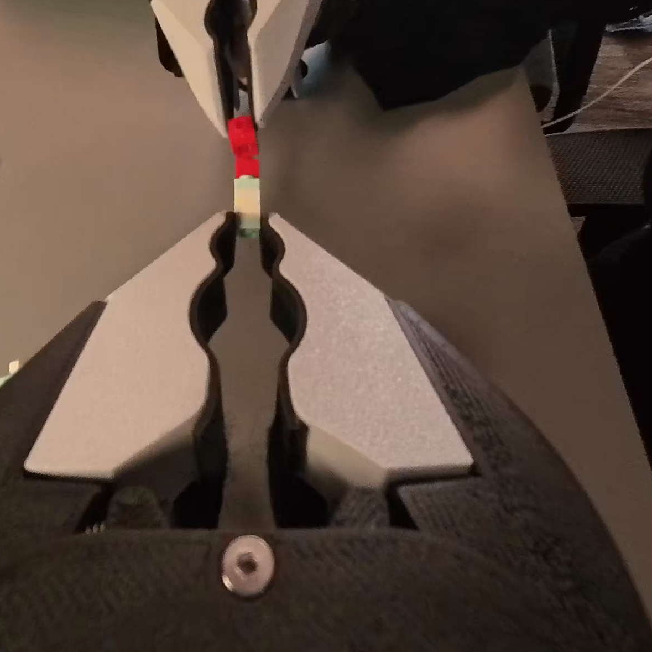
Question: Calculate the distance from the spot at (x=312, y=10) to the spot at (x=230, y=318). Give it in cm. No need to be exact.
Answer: 12

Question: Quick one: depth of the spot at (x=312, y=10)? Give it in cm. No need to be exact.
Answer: 14

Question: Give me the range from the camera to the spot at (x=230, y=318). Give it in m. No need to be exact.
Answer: 0.19

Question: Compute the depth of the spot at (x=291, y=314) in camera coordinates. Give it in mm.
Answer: 102

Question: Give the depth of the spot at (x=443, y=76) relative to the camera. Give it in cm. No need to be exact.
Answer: 26

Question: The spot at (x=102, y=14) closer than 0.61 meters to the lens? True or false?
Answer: True.

